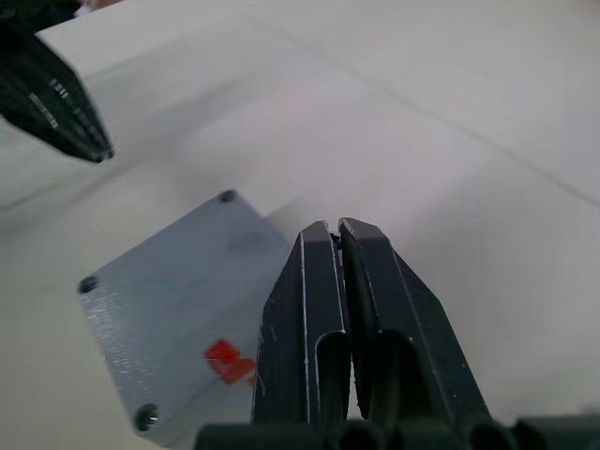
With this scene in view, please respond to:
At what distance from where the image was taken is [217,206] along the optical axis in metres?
0.16

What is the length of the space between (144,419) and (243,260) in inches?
2.31

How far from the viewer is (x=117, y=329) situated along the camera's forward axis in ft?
0.42

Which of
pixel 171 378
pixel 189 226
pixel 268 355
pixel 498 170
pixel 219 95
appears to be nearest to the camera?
pixel 268 355

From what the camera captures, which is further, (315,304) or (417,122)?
(417,122)

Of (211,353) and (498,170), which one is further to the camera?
(498,170)

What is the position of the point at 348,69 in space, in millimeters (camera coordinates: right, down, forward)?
(46, -140, 341)

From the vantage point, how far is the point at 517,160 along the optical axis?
0.23 metres

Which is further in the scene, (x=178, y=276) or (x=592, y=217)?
(x=592, y=217)

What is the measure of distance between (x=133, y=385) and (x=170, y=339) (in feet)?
0.06

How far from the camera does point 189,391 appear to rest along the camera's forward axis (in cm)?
11.0

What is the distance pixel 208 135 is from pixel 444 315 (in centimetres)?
26.6

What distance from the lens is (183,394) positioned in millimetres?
109

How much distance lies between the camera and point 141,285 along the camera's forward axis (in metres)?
0.14

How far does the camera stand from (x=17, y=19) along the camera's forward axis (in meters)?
0.15

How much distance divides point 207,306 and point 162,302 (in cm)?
1.8

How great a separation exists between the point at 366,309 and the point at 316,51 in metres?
0.37

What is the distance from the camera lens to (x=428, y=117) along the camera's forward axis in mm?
275

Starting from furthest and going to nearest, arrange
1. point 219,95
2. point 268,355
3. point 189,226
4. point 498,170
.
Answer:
point 219,95, point 498,170, point 189,226, point 268,355

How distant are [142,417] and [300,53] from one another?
36.0 centimetres

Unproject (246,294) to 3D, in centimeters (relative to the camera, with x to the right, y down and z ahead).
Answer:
(-1.8, 2.5, 12.7)

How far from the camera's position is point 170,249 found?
0.482 feet

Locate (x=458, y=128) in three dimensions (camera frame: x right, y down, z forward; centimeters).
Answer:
(11.4, -6.5, 26.0)
